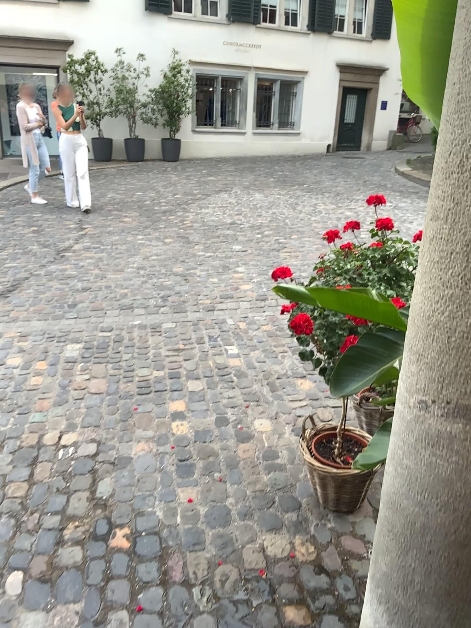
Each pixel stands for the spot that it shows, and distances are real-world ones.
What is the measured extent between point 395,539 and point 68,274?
4.45 m

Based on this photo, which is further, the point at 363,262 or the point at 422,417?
the point at 363,262

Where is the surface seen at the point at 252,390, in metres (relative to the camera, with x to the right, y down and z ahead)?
(0.11, 0.48, 3.03)

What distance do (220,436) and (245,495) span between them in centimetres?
44

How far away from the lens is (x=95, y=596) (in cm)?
172

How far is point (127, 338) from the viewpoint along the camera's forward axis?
3.71 m

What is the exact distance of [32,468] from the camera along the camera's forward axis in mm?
2338

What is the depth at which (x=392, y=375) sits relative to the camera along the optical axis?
1707 mm

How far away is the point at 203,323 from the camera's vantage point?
3.94m

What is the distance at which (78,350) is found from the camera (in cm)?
351

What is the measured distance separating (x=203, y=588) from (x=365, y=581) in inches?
31.9

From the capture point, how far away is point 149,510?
2.10 m

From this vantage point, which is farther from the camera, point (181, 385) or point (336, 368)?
point (181, 385)

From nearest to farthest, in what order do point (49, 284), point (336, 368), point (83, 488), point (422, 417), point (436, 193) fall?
point (436, 193)
point (422, 417)
point (336, 368)
point (83, 488)
point (49, 284)

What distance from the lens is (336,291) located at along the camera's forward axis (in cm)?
132

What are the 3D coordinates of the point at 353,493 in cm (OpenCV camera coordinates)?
(46, 73, 205)

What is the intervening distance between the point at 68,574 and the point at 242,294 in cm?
294

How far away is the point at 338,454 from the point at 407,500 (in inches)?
44.3

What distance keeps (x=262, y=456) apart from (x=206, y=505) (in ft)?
1.33

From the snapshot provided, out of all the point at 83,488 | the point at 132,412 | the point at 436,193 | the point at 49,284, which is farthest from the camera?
the point at 49,284

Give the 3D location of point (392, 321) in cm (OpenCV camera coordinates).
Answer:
(39, 3, 127)

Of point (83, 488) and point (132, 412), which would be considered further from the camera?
point (132, 412)

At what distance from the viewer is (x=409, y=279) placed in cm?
198
